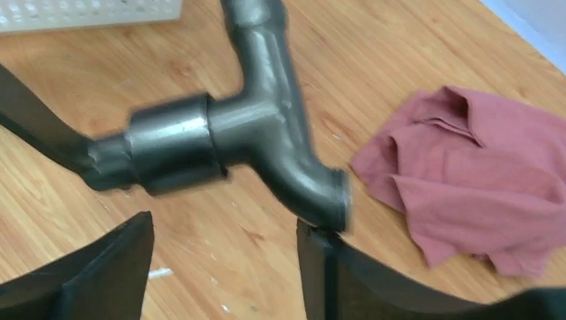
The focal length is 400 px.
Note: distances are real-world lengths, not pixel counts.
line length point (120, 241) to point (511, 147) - 18 inches.
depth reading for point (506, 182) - 17 inches.
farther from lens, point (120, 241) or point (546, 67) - Point (546, 67).
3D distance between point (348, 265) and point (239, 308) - 11 inches.
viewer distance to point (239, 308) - 14 inches.
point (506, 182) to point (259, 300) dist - 11 inches.
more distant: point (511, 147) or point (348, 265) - Point (511, 147).
